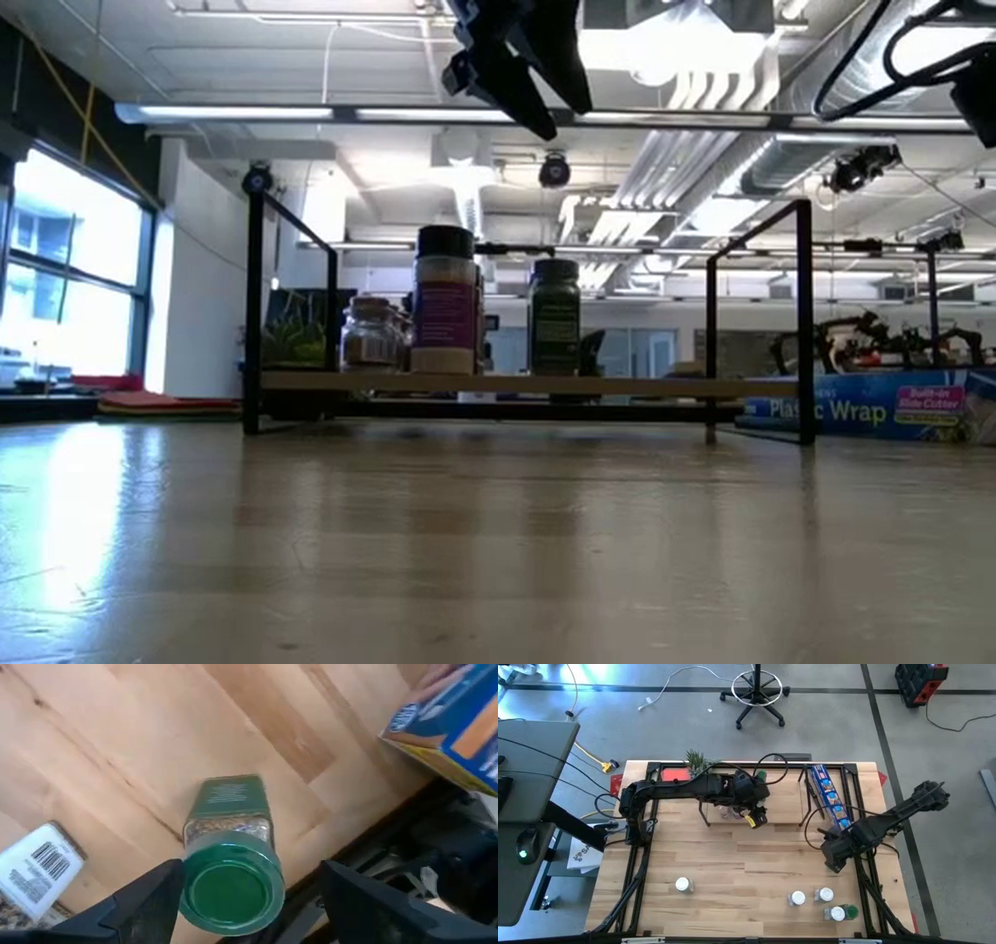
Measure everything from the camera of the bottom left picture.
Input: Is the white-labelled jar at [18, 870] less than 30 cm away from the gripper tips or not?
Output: Yes
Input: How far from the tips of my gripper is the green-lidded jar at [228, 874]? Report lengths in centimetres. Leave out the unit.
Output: 1.0
